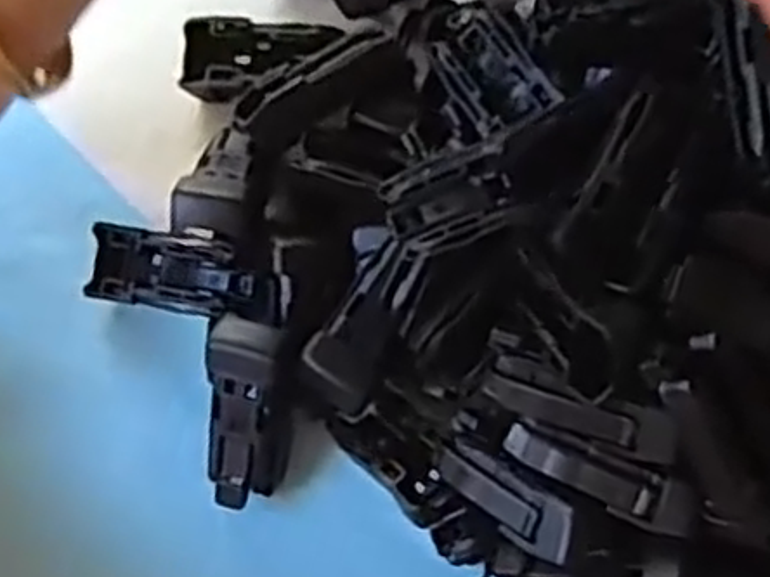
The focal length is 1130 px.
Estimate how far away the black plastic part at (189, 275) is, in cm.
29.6
